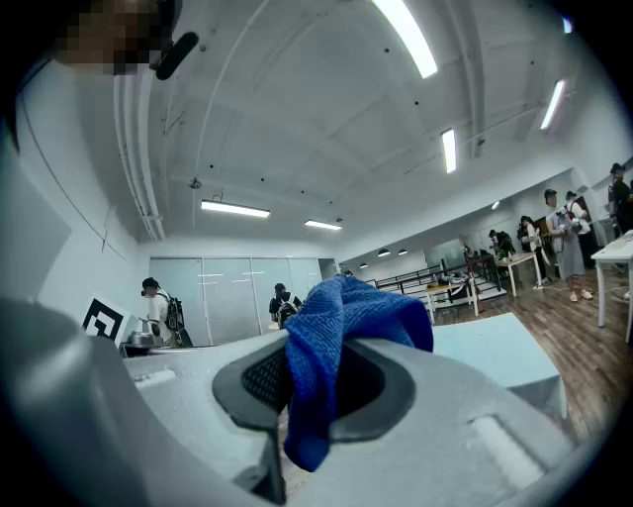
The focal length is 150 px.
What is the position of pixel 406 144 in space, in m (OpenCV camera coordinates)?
(1.813, -2.292, 2.428)

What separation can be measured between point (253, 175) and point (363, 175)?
100.78 inches

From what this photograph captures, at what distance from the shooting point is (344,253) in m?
5.429

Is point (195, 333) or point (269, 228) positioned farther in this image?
point (269, 228)

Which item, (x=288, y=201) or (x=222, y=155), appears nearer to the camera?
(x=222, y=155)

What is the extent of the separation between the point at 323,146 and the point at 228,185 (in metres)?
2.003

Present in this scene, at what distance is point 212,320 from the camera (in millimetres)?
2450

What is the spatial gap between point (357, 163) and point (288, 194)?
176.0 cm

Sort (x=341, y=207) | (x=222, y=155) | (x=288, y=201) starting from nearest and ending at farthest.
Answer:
(x=222, y=155) → (x=288, y=201) → (x=341, y=207)

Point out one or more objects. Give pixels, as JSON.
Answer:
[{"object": "bright blue terry cloth", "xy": [341, 318]}]

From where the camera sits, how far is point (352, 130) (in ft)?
7.078

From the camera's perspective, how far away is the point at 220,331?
8.129 feet

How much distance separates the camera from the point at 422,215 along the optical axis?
353.2cm

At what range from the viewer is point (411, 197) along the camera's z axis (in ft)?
12.004

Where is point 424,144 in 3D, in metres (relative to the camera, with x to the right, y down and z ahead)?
(2.261, -2.352, 2.354)

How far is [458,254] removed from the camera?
205.62 inches

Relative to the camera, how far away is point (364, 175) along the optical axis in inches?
133.33

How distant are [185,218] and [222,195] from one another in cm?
95.3
